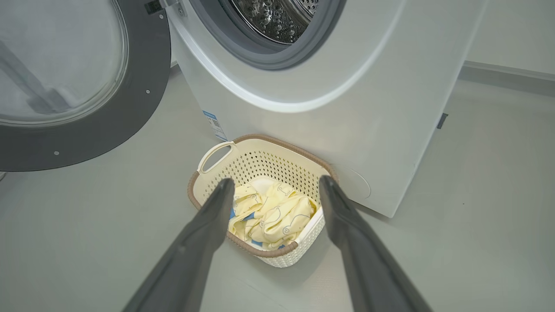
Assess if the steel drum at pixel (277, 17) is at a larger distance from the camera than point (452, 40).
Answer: Yes.
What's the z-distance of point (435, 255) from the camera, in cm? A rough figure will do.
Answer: Around 41 cm.
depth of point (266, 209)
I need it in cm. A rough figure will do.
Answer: Around 48 cm.
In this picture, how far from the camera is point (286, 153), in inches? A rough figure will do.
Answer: Around 20 in.
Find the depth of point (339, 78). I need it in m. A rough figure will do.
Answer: Around 0.32 m.
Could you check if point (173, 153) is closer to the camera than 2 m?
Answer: Yes.
